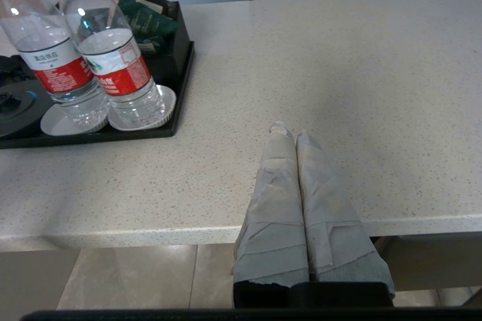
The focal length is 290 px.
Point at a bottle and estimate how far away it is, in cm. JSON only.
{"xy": [102, 34], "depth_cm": 30.7}
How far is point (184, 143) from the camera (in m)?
0.349
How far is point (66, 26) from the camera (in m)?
0.307
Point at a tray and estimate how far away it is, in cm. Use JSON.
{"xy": [108, 134], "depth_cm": 35.2}
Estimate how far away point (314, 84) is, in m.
0.413
